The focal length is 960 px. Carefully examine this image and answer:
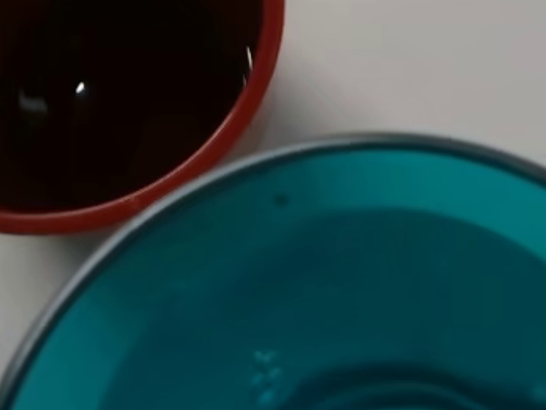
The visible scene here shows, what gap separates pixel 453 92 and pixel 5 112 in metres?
0.115

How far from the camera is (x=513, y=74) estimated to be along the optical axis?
0.258 m

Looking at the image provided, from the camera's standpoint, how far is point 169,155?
0.244 metres

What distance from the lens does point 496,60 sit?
258 mm

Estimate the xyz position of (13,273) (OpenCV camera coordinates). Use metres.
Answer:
(-0.065, 0.017, 0.252)

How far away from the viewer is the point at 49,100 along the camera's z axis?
24.2cm

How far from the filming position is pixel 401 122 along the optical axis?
10.10 inches

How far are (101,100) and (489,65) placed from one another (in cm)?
10.3

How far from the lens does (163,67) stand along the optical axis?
24.5 centimetres

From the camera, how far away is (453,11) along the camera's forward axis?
0.842 feet

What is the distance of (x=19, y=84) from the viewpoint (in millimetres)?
235

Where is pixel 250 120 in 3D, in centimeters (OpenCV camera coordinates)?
(-0.4, -1.4, 16.2)

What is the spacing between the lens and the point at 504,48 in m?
0.257

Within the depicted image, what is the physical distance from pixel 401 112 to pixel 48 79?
0.091 metres

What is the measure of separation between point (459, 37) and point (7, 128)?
0.388 ft

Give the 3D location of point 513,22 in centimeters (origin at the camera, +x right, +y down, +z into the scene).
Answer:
(6.5, -4.9, 25.6)
